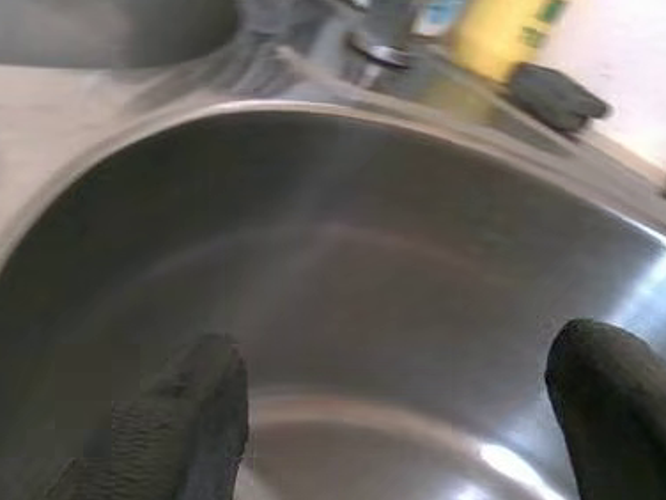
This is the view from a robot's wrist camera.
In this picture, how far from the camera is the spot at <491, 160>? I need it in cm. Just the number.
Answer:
34.0
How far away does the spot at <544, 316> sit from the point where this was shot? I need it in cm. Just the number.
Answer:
35.6
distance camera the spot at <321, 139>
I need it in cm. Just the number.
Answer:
29.0
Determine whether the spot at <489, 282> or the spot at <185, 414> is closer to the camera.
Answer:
spot at <185, 414>
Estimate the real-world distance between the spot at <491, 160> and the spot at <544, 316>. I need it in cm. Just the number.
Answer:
8.3
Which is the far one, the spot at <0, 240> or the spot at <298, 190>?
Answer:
spot at <298, 190>
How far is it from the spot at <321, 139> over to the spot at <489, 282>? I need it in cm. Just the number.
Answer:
11.8
